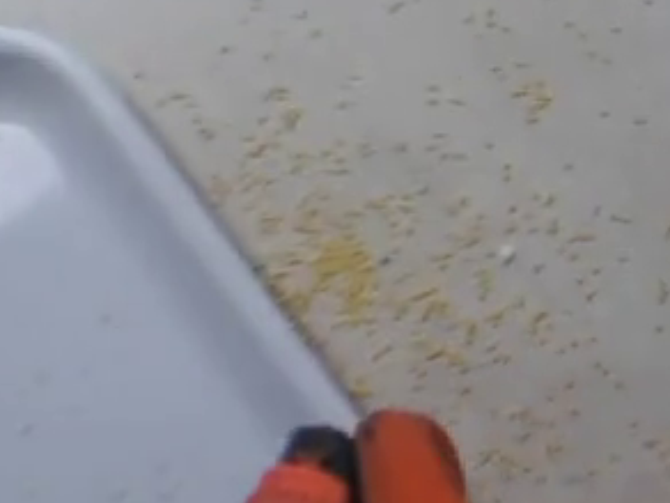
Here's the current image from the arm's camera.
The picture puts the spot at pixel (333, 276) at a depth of 24 cm.
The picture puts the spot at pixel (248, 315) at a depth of 23 cm.
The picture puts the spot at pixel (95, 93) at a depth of 24 cm.
